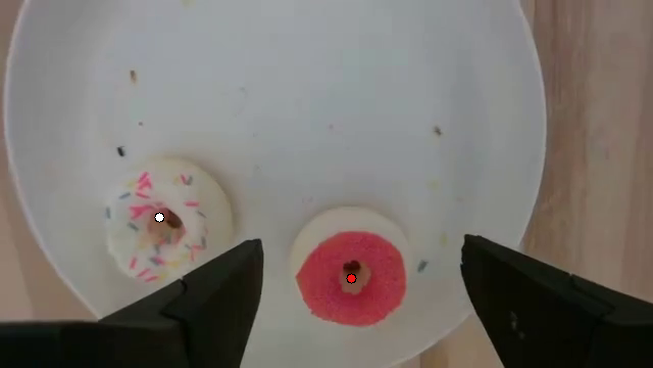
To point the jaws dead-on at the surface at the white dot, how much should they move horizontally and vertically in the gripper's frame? left: 3.0in, then up: 0.0in
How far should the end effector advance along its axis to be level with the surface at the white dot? roughly 0.8in
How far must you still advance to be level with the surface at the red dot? roughly 0.4in
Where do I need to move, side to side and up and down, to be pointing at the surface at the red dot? left: 0.1in, then down: 0.8in
